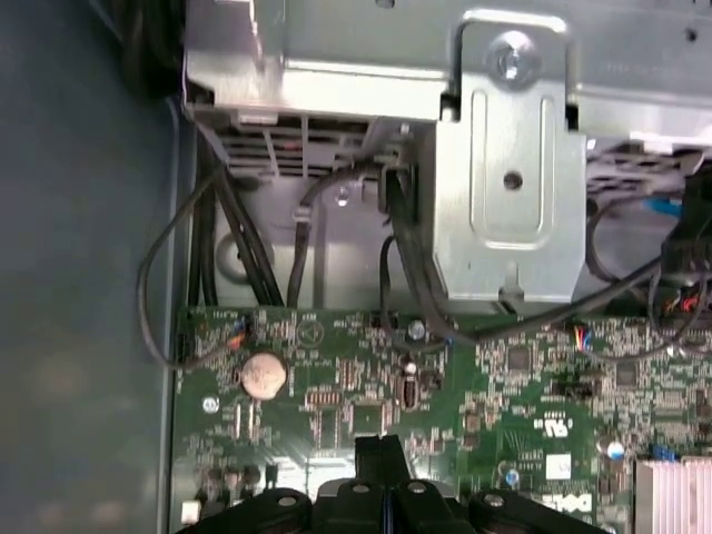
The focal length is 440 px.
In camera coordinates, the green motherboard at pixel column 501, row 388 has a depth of 0.215 m.
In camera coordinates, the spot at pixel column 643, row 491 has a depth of 0.215 m.
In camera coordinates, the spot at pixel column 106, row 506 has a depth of 0.142 m.
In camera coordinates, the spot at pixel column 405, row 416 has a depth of 0.209 m.
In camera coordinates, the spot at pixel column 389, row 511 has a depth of 0.107 m.
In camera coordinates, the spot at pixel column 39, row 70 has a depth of 0.101 m.
